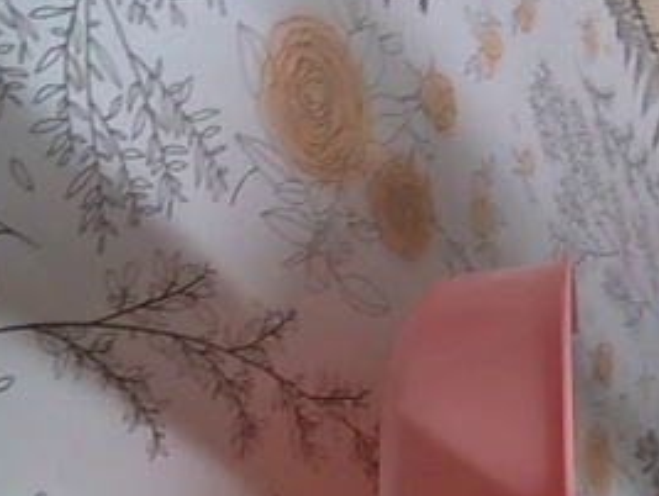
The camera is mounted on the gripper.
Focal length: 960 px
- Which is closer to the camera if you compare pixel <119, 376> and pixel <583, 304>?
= pixel <119, 376>
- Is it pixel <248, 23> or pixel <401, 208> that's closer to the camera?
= pixel <248, 23>
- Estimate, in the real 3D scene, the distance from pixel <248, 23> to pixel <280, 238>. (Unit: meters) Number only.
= 0.047
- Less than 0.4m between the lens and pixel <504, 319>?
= Yep
